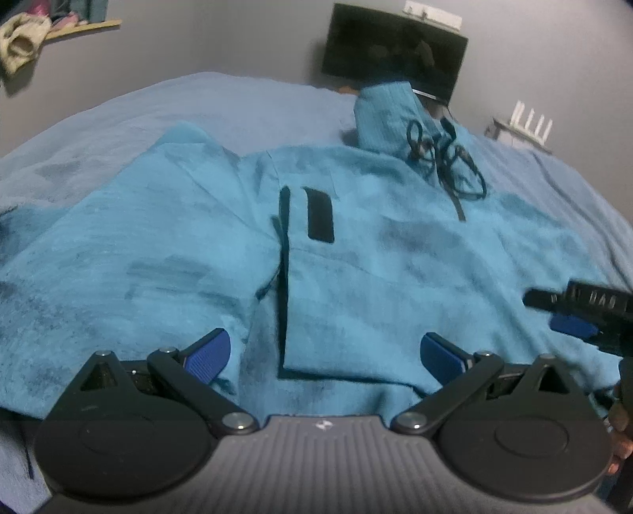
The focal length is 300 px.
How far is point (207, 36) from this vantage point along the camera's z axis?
5.279ft

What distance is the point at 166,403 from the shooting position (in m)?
0.062

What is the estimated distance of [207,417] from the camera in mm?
61

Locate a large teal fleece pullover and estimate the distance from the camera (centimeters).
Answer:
[396,257], 29.7 centimeters

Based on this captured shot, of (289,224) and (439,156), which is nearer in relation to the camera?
(289,224)

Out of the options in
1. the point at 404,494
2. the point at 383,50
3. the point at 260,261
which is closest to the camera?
the point at 404,494

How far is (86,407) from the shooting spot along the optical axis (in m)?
0.051

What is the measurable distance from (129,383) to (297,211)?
0.241 meters

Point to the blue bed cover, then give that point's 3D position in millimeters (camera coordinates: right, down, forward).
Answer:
(245, 103), at (-180, -396, 623)

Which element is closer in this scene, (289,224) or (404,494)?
(404,494)

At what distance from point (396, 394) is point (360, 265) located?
0.407 ft

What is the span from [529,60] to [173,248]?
233.2cm

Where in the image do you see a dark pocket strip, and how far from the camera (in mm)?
[319, 216], 297 mm

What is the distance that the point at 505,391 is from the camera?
0.276 feet

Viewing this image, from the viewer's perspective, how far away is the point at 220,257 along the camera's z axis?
7.39 inches

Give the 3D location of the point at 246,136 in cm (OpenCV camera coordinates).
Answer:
(-12.5, -22.2, 45.9)

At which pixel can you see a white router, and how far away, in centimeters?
(529, 132), 159.0 centimeters

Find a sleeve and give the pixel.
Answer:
(131, 253)

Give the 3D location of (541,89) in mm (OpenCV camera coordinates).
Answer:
(1559, -1249, 1351)

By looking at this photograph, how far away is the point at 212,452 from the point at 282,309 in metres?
0.186

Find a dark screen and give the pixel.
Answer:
[392,51]

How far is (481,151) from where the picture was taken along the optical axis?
711 millimetres

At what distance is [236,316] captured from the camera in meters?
0.182
